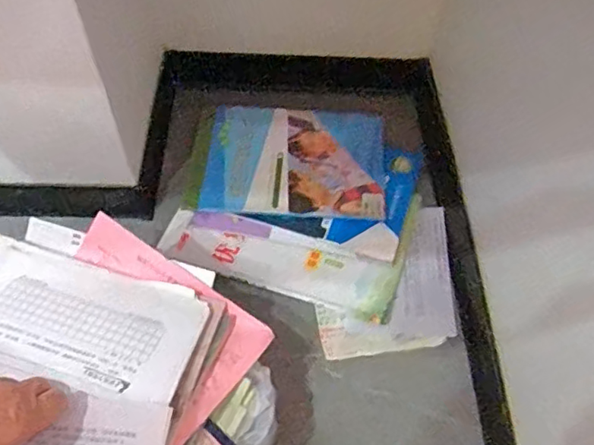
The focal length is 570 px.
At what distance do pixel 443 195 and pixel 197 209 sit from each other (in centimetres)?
32.6

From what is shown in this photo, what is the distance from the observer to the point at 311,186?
754mm

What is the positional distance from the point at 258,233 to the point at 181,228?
0.328 feet

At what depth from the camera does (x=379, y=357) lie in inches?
26.20

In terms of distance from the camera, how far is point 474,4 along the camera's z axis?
852 mm

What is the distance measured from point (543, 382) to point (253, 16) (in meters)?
0.618

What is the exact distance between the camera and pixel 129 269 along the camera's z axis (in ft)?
1.813

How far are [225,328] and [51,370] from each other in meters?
0.149

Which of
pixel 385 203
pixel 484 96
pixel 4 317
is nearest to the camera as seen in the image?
pixel 4 317

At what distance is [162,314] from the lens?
0.514 metres

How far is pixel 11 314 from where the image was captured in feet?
1.592

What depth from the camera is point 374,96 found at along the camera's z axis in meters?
0.836

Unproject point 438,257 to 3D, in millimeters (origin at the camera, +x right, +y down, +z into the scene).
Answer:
(182, 45, 739)

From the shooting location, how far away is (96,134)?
653 mm

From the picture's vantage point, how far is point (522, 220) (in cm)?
56.4

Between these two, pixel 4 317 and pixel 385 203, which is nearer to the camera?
pixel 4 317

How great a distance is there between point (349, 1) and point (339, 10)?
0.018m

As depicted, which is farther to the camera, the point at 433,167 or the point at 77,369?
the point at 433,167

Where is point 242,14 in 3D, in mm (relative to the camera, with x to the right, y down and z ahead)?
(-79, -300, 830)

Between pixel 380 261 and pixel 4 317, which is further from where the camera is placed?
pixel 380 261

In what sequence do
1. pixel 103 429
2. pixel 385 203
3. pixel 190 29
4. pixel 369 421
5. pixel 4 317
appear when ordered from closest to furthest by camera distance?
pixel 103 429, pixel 4 317, pixel 369 421, pixel 385 203, pixel 190 29

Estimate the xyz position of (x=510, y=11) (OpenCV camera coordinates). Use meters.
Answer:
(0.316, -0.313, 0.848)

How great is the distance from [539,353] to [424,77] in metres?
0.441
